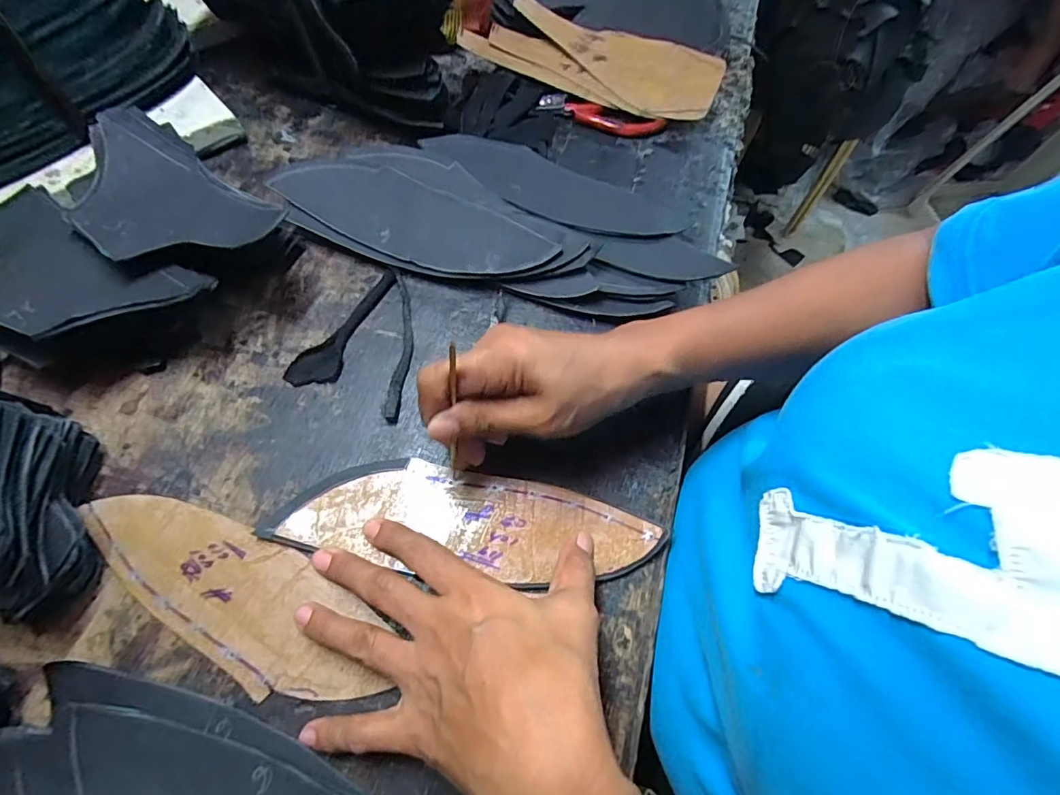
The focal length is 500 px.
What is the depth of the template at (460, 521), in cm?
29.2
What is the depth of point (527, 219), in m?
0.373
